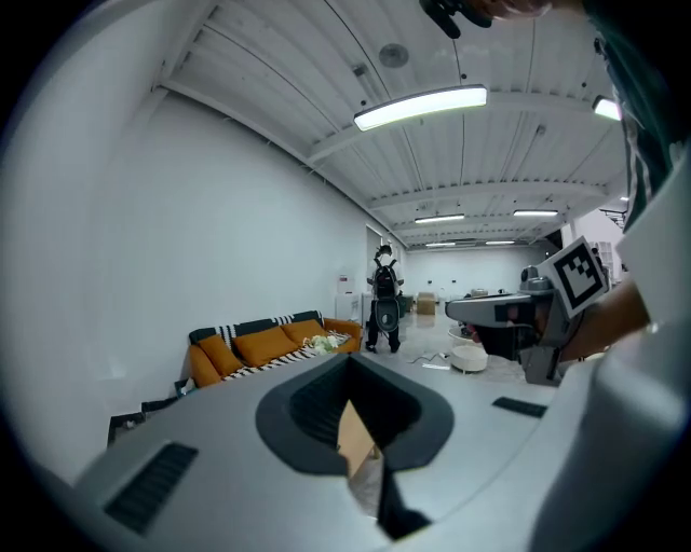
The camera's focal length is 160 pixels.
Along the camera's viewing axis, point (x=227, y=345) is 1.048 m out.
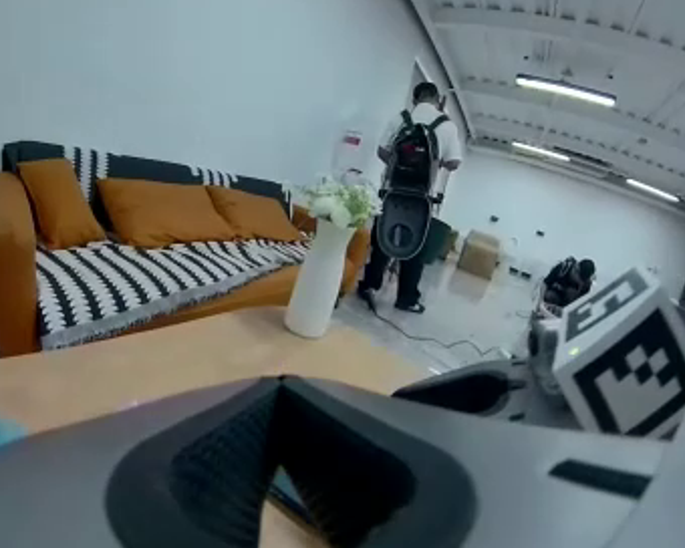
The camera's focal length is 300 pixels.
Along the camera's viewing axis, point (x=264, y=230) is 1.389 m out.
